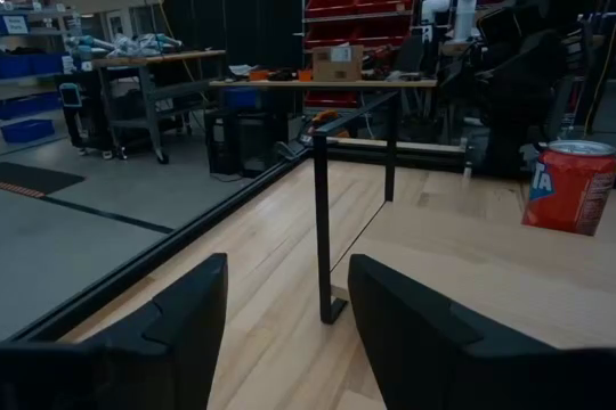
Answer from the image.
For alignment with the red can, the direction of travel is right.
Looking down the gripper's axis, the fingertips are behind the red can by 25.5 cm.
